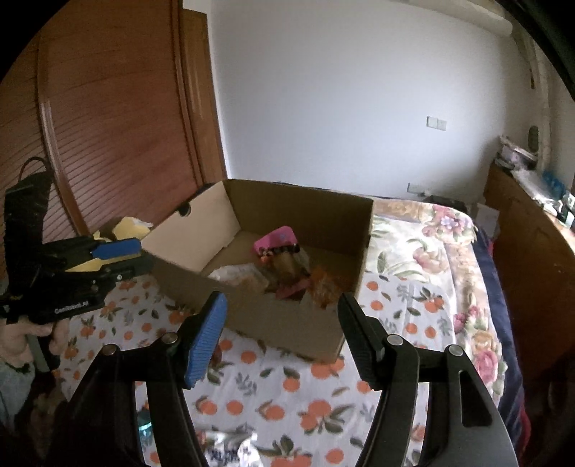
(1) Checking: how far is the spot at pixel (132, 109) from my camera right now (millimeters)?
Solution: 634
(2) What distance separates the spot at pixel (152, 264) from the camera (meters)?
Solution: 0.191
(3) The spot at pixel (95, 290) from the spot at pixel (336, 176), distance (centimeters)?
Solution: 196.4
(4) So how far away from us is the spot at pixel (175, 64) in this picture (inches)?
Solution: 28.6
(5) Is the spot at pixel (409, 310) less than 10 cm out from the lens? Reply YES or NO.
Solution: NO
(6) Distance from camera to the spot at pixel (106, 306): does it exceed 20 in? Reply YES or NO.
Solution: NO
